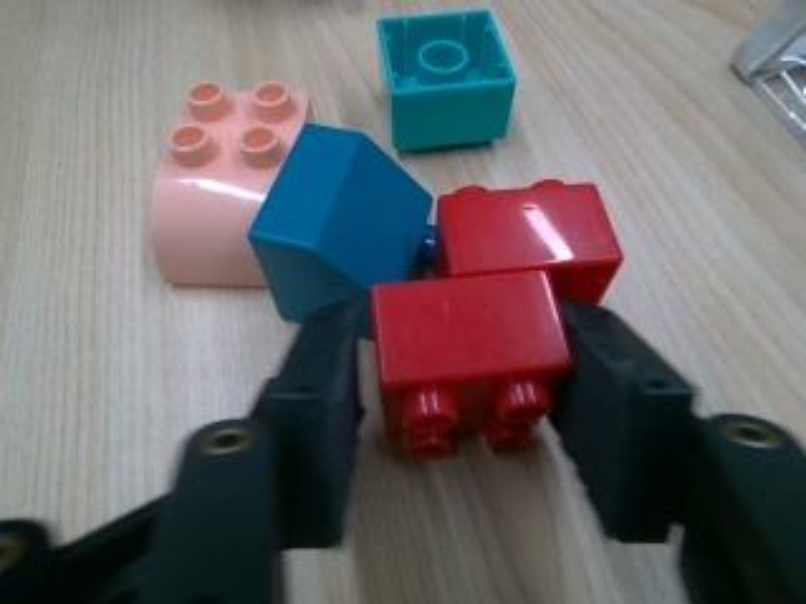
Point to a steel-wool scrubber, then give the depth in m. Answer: not in the image
Find a red brick. Give the pixel, then the depth in m. Answer: [471, 342], 0.090 m
